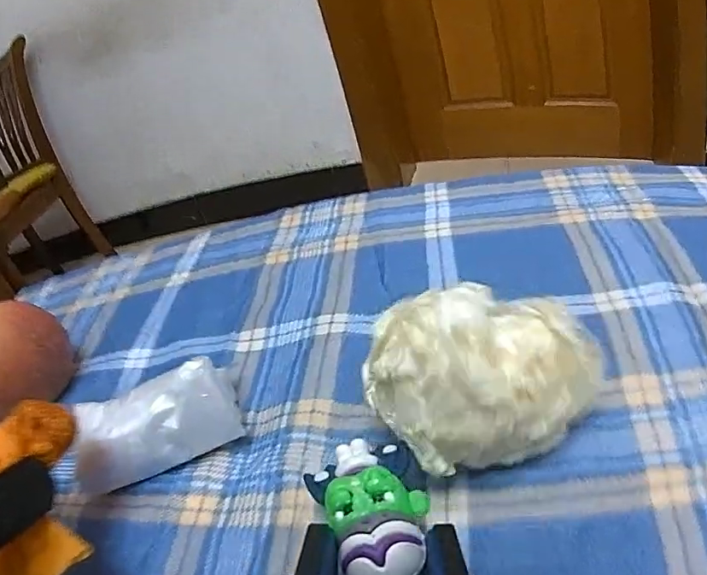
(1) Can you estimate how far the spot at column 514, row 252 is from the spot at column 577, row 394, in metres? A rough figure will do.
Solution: It comes to 0.11 m.
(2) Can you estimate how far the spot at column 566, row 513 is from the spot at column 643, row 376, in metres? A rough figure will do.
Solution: It comes to 0.06 m.
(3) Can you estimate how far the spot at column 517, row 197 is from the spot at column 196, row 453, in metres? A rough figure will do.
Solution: It comes to 0.20 m.
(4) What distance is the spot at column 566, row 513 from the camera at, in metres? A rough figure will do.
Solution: It's 0.13 m away.
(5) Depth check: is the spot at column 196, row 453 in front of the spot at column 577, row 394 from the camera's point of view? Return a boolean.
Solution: false
